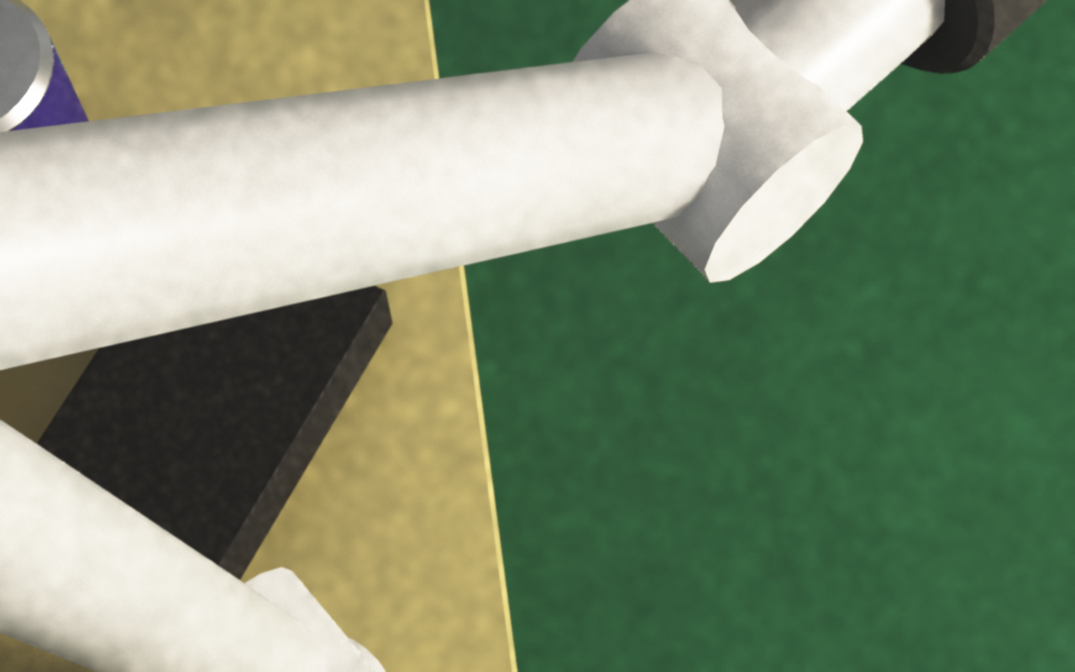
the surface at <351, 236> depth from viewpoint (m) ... 0.388
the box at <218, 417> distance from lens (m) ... 0.803
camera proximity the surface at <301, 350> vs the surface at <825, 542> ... surface at <301, 350>
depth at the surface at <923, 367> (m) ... 1.505
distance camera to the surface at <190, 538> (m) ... 0.783
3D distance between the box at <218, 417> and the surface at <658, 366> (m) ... 0.739
